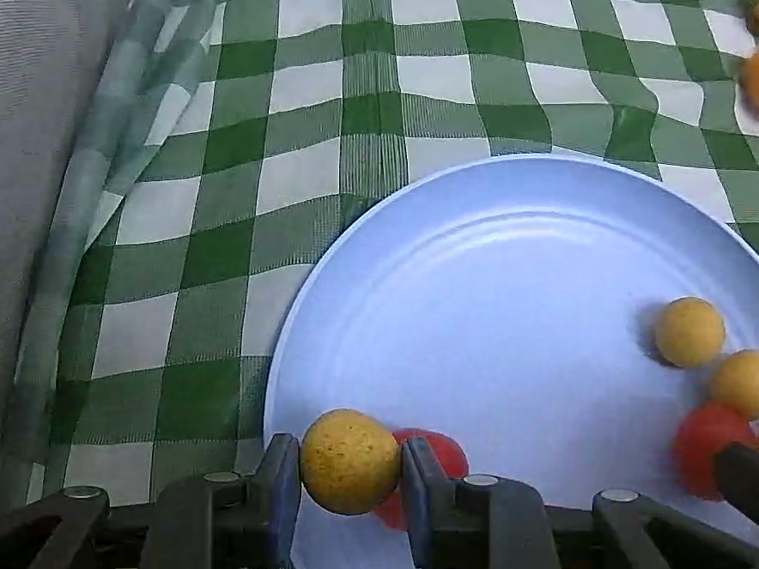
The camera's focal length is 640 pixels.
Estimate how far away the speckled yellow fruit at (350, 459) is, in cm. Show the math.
Physical size: about 2.4 cm
Opposite edges: (350, 409), (350, 514)
Apparent size = 514 - 409 = 105 px
Depth = focal length * physical size / apparent size = 640 * 2.4 / 105 = 14.6 cm
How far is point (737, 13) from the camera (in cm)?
30.1
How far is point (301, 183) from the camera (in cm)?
23.6
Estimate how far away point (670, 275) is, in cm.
22.1
